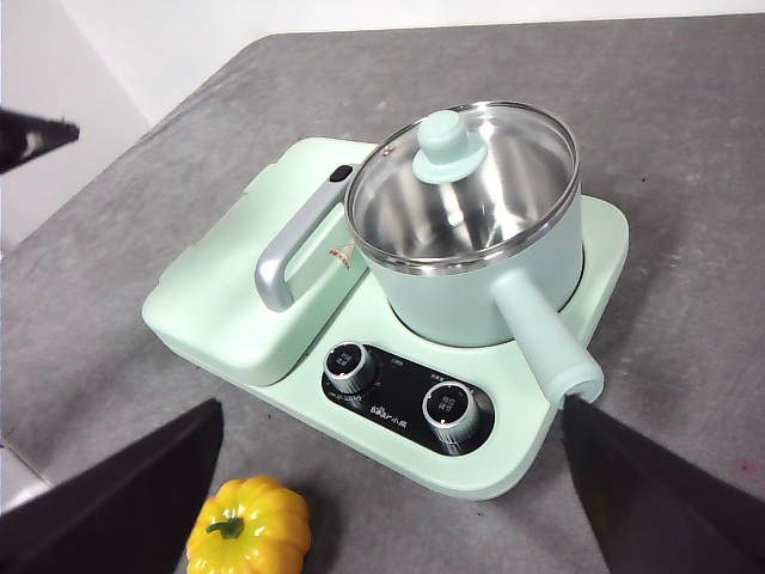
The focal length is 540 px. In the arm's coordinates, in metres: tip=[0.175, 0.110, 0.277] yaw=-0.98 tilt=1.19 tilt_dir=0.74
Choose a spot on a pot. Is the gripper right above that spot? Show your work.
Pot: at (484, 281)
Going straight down, the gripper lands: below the image
Gap right in the image ≈ 0.012 m
Gap up in the image ≈ 0.162 m
Image right, in the arm's axes = (cos(yaw), sin(yaw)) = (cos(-0.98), sin(-0.98)) = (0.557, -0.830)
Image up, in the arm's axes = (-sin(yaw), cos(yaw)) = (0.830, 0.557)
Move = gap right × image right + gap up × image up = 0.012 × (0.557, -0.830) + 0.162 × (0.830, 0.557) = (0.141, 0.080) m
New position = tip + move = (0.175, 0.110) + (0.141, 0.080) = (0.316, 0.190) m
Length of the move = √(0.141² + 0.080²) = 0.162 m
Lined up (within 0.02 m)? 0.162 ≥ 0.02, so no
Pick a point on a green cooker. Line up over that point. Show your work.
Green cooker: at (538, 432)
Going straight down, the gripper lands: below the image
Gap right in the image ≈ 0.020 m
Gap up in the image ≈ 0.102 m
Image right, in the arm's axes = (cos(yaw), sin(yaw)) = (cos(-0.98), sin(-0.98)) = (0.557, -0.830)
Image up, in the arm's axes = (-sin(yaw), cos(yaw)) = (0.830, 0.557)
Move = gap right × image right + gap up × image up = 0.020 × (0.557, -0.830) + 0.102 × (0.830, 0.557) = (0.096, 0.040) m
New position = tip + move = (0.175, 0.110) + (0.096, 0.040) = (0.271, 0.150) m
Length of the move = √(0.096² + 0.040²) = 0.104 m
Lined up before moving (within 0.02 m)? 0.104 ≥ 0.02, so no
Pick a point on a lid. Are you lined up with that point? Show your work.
Lid: at (460, 179)
Going straight down, the gripper lands: below the image
Gap right in the image ≈ 0.010 m
Gap up in the image ≈ 0.243 m
Image right, in the arm's axes = (cos(yaw), sin(yaw)) = (cos(-0.98), sin(-0.98)) = (0.557, -0.830)
Image up, in the arm's axes = (-sin(yaw), cos(yaw)) = (0.830, 0.557)
Move = gap right × image right + gap up × image up = 0.010 × (0.557, -0.830) + 0.243 × (0.830, 0.557) = (0.207, 0.127) m
New position = tip + move = (0.175, 0.110) + (0.207, 0.127) = (0.382, 0.237) m
Length of the move = √(0.207² + 0.127²) = 0.243 m
Lined up (within 0.02 m)? 0.243 ≥ 0.02, so no
